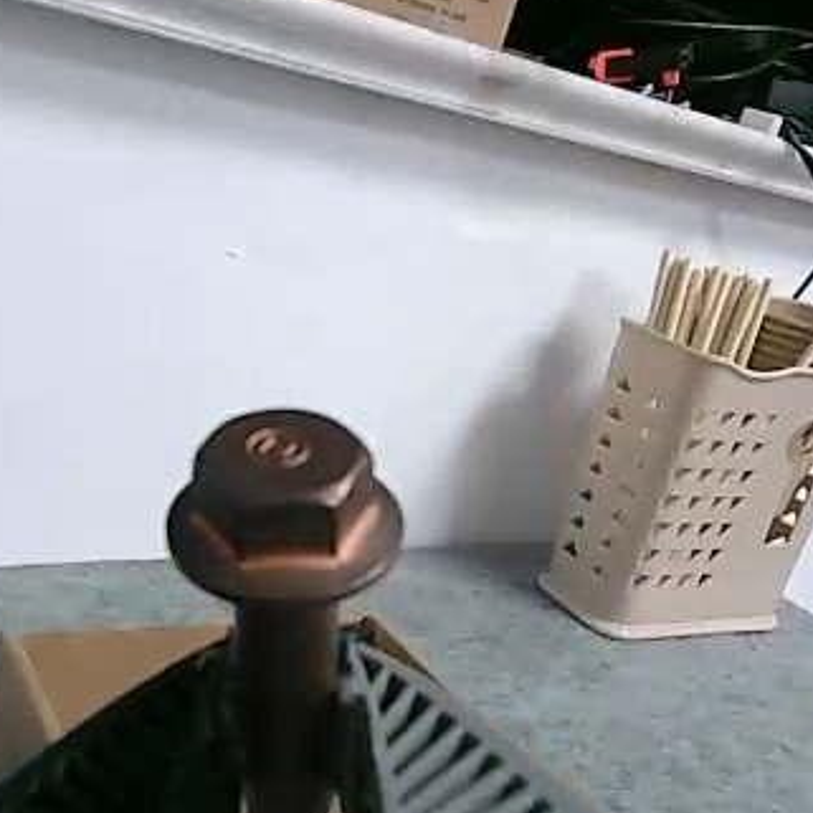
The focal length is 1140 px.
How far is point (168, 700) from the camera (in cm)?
12.0
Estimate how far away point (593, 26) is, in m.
0.713
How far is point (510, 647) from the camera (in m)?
0.603
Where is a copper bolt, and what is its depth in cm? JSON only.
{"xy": [284, 515], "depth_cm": 9.6}
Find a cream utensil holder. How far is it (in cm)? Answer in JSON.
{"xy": [710, 482], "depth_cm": 62.3}
